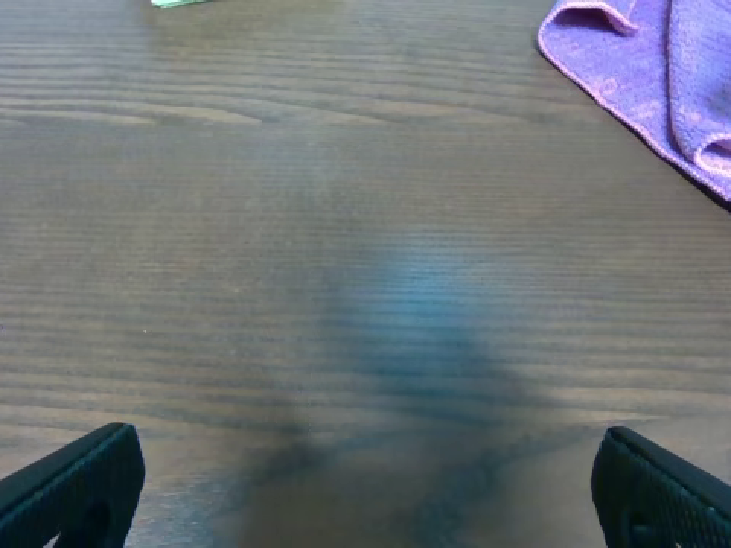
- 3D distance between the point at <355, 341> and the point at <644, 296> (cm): 14
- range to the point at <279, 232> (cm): 25
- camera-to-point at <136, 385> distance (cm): 20
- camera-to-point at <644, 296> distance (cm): 23
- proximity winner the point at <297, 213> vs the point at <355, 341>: point at <355, 341>
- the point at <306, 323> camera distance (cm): 22
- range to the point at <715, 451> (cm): 20
